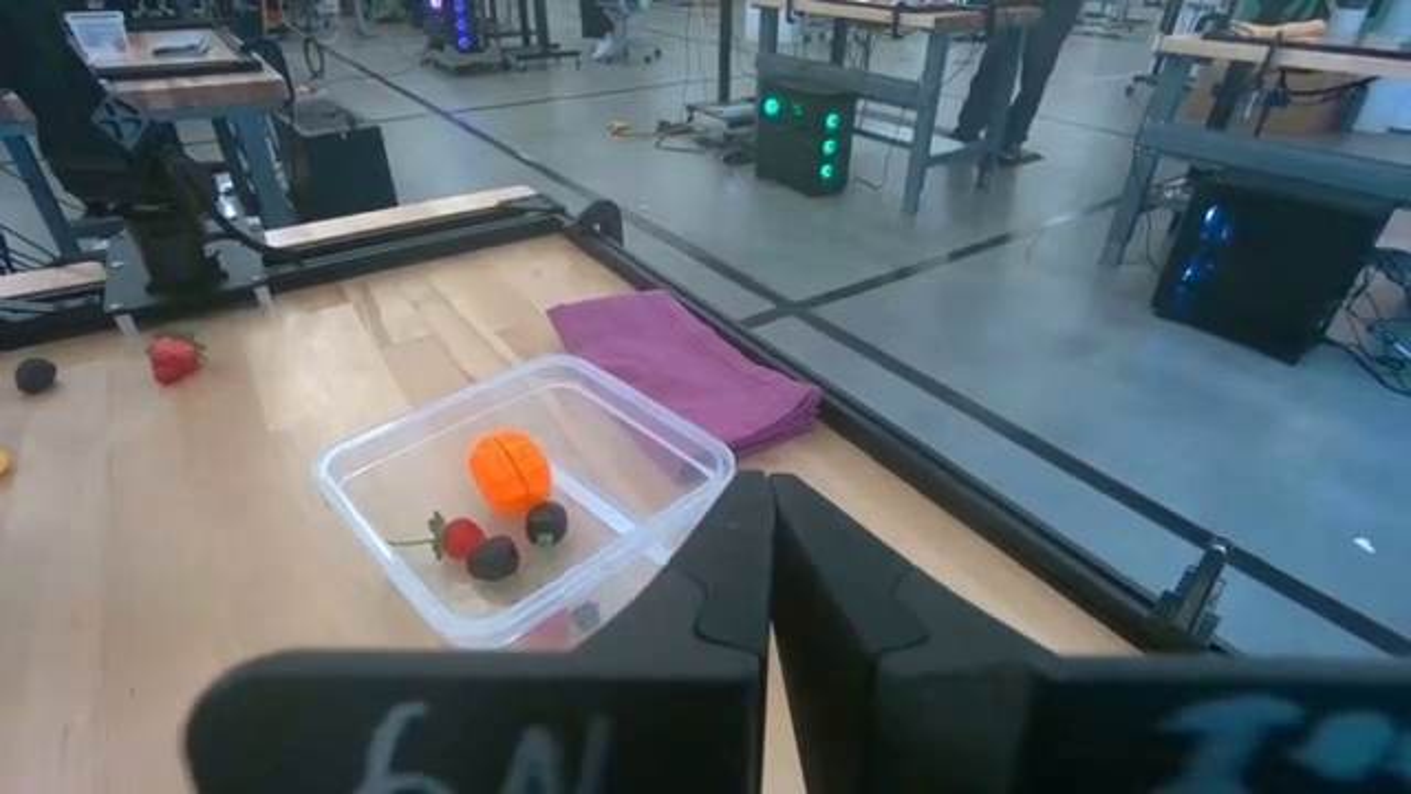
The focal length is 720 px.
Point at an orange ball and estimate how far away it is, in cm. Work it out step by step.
Pixel: (508, 462)
Edges: (492, 434), (530, 509)
Span in the image = sqrt((530 - 492)^2 + (509 - 434)^2) = 84 px
Actual span: about 5.0 cm
Depth = focal length * actual span / span in the image = 720 * 5.0 / 84 = 42.9 cm
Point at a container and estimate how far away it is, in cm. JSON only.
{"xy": [644, 470], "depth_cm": 45.7}
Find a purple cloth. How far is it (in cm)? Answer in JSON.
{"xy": [633, 331], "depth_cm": 60.0}
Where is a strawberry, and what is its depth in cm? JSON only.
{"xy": [173, 353], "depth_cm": 55.1}
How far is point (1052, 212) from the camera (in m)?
3.422
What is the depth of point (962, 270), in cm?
285.5
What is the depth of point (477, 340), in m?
0.614
